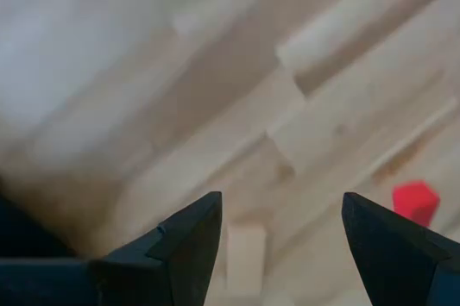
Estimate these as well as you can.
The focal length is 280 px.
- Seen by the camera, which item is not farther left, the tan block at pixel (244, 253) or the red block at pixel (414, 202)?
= the red block
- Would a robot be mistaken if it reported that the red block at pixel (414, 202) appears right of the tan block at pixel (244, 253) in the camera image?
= no
